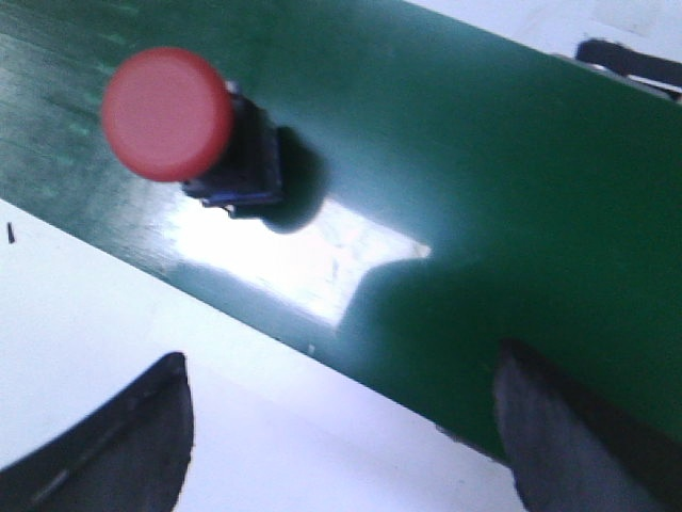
(1) How far is pixel (407, 354) from where the picture was taken? Give it in meters. Answer in JSON.
Solution: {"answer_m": 0.207}
(2) I'm checking: pixel (358, 210) further than 0.1 metres from the camera? Answer in JSON.
Solution: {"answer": true}
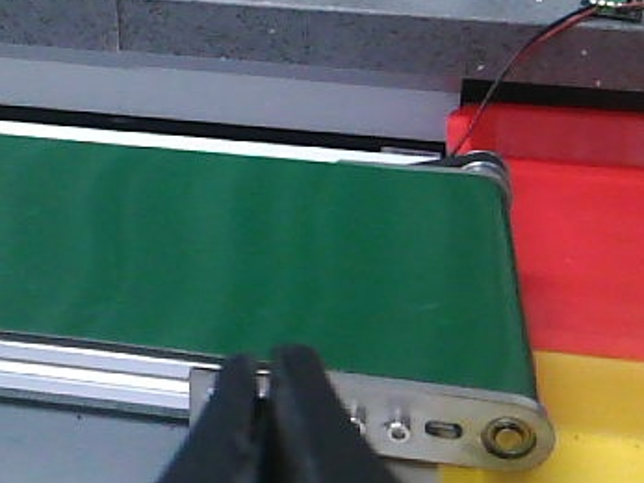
(3) How far is pixel (635, 469) from where the picture was taken? Give it in meters. Answer in JSON.
Solution: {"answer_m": 0.363}
(4) I'm checking: pixel (264, 482) further than 0.06 metres from the camera? Answer in JSON.
Solution: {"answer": true}
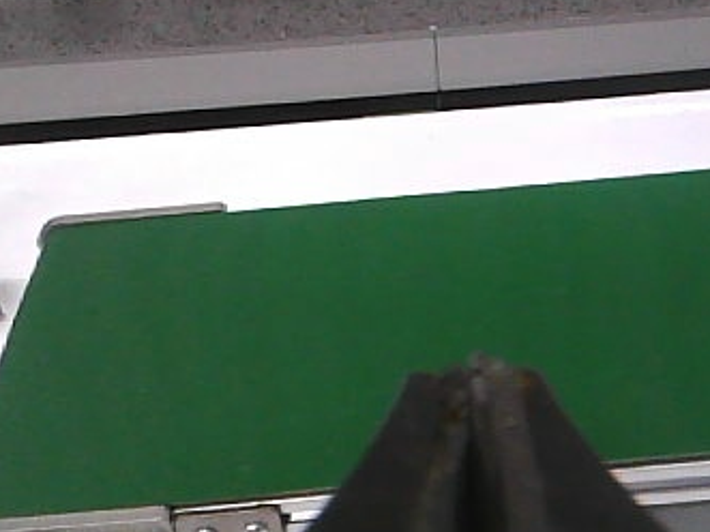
(5) How far is pixel (237, 348) from where the picture was taken? Give it in meters. Answer in JSON.
Solution: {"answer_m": 0.398}
(6) I'm checking: pixel (342, 355) further than 0.2 metres from the camera? Answer in JSON.
Solution: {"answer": true}
